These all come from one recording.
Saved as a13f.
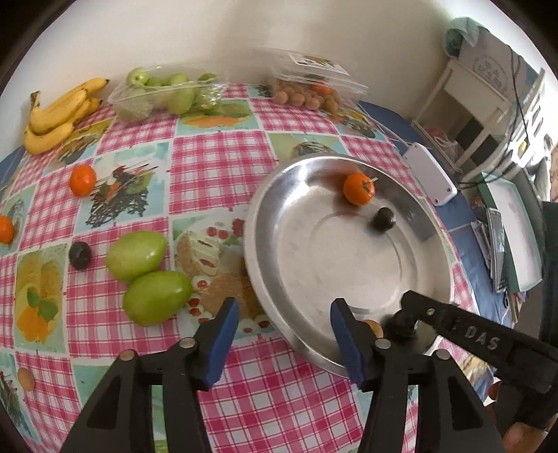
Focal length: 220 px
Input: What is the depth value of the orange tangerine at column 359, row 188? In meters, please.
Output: approximately 0.217 metres
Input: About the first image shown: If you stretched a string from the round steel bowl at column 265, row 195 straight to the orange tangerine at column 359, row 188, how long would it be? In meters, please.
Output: approximately 0.107 metres
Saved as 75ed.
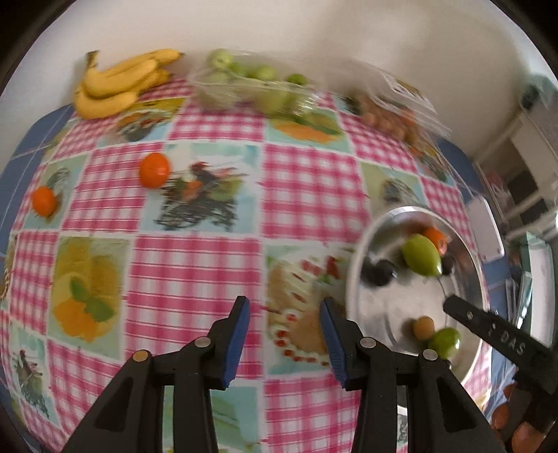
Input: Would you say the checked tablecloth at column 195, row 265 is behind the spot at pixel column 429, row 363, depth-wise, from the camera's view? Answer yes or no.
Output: yes
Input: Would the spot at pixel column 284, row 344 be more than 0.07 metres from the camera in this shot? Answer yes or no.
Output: yes
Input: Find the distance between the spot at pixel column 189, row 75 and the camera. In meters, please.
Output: approximately 0.195 metres
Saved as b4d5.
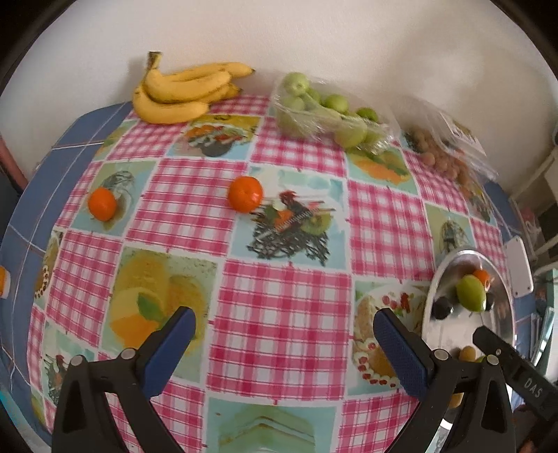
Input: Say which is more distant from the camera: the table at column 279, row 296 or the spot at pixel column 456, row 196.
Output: the spot at pixel column 456, row 196
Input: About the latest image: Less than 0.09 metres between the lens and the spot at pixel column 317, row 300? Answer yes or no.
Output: no
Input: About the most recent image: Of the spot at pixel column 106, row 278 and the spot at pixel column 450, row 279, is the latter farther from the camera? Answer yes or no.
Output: yes
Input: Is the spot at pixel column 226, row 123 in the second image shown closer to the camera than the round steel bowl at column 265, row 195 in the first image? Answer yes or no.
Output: no
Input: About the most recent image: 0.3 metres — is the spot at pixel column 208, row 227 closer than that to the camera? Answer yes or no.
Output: yes
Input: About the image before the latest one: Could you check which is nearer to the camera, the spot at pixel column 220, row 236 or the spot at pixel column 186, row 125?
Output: the spot at pixel column 220, row 236
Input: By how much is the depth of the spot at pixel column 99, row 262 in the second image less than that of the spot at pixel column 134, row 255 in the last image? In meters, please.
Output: 0.034 metres
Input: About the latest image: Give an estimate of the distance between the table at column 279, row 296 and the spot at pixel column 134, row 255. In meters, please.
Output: approximately 0.157 metres
